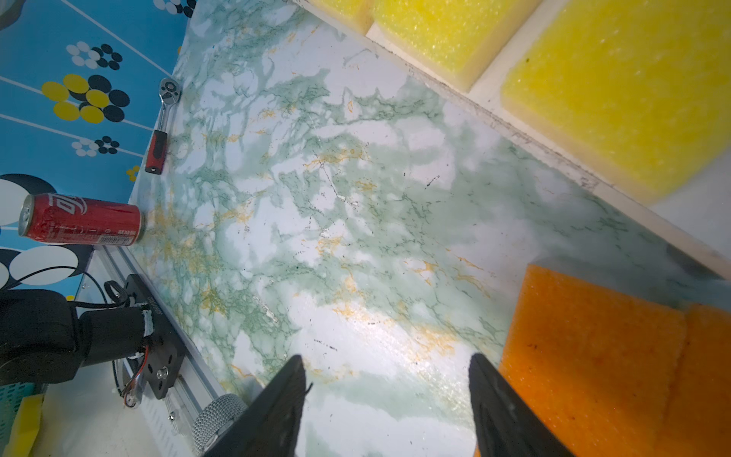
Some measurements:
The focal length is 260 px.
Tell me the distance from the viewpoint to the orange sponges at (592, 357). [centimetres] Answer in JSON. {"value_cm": 12.9}
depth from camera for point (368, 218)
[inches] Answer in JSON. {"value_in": 8.9}
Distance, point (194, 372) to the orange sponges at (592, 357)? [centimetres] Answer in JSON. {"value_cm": 40.3}
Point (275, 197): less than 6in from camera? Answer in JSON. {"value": false}
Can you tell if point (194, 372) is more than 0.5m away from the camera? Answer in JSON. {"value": false}
